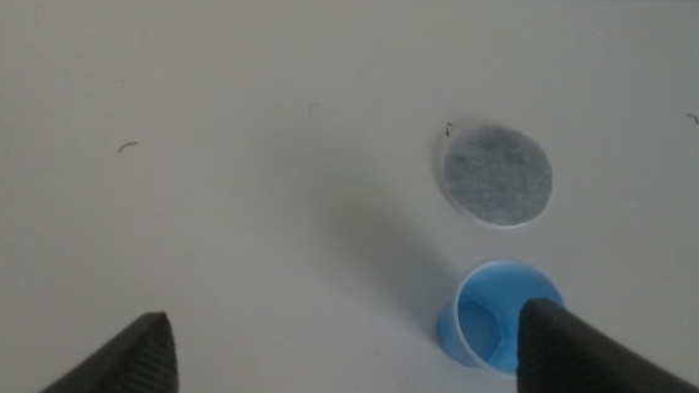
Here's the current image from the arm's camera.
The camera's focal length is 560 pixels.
pixel (431, 324) depth (from camera) - 40.9 centimetres.
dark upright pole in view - No.
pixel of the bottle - Bottle not visible.
pixel of the cup - (500, 332)
range to pixel (327, 57) - 49.5 centimetres.
